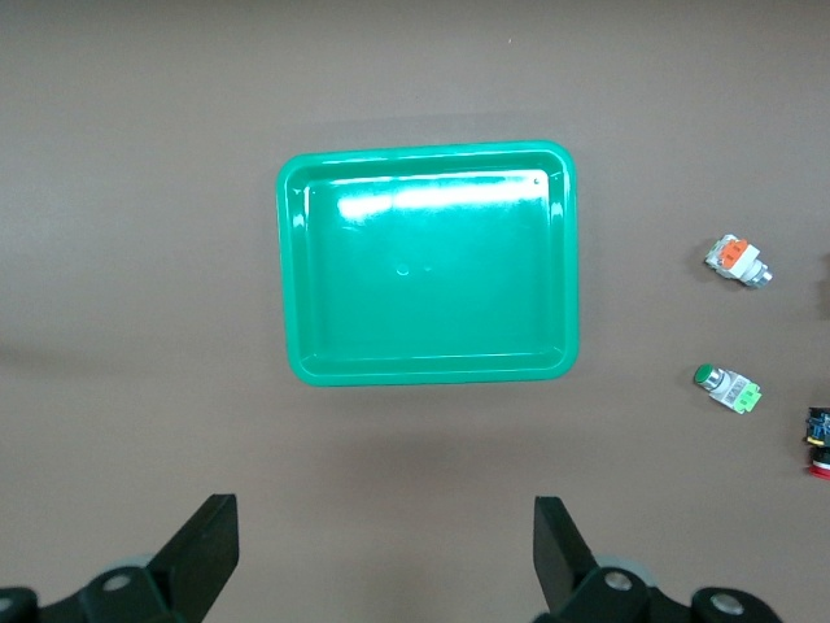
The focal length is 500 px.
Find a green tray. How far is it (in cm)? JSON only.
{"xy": [429, 271], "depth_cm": 59.2}
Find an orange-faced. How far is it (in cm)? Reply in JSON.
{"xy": [739, 258], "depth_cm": 54.5}
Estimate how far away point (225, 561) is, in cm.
14.2
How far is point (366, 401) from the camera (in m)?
0.61
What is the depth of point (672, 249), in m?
0.57
